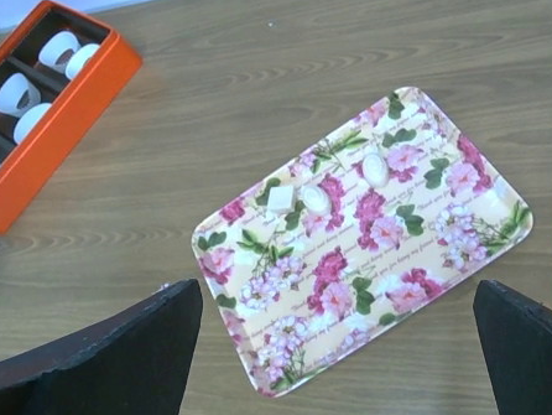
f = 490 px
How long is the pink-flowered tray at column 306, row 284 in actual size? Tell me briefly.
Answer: Roughly 296 mm.
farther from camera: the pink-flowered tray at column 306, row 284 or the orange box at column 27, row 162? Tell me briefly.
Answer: The orange box is deeper.
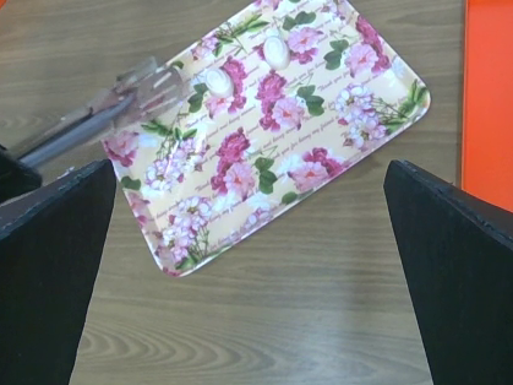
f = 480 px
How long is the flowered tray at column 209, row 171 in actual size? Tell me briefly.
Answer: Roughly 297 mm.
